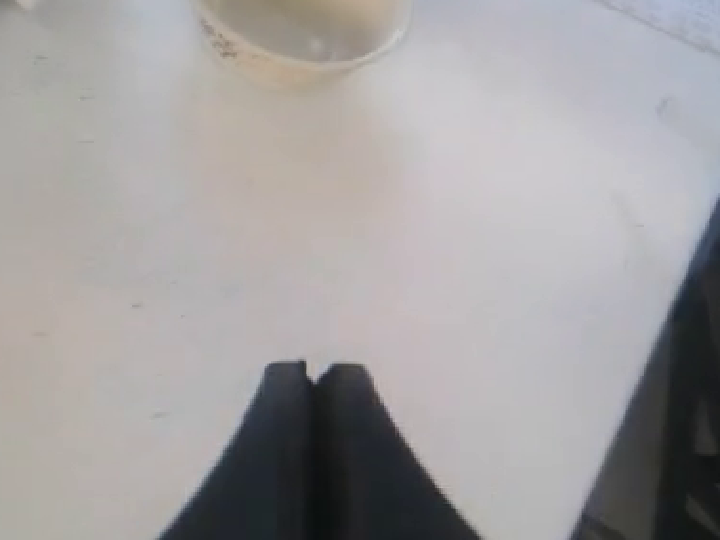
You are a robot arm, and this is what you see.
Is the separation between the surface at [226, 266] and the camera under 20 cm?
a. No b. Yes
a
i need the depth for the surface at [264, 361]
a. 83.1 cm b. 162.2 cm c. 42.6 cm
c
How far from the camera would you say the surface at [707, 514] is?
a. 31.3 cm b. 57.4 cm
b
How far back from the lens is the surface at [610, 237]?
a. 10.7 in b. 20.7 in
b
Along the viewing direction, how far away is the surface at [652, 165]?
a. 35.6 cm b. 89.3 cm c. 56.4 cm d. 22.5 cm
c
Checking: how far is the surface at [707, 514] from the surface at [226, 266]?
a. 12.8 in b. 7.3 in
a
